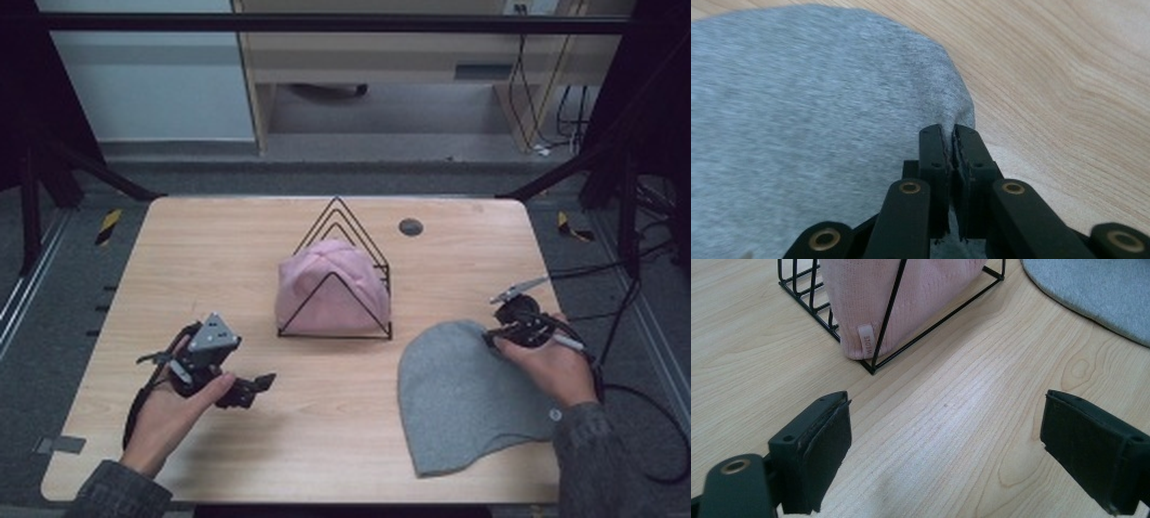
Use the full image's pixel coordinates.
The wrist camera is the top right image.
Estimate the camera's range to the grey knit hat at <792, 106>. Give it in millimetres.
Approx. 101 mm
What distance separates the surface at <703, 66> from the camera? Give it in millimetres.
Approx. 104 mm
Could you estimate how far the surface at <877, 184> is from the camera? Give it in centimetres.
Approx. 9.5 cm
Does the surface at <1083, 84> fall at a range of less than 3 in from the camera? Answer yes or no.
No
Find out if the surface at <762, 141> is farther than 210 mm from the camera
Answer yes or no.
No
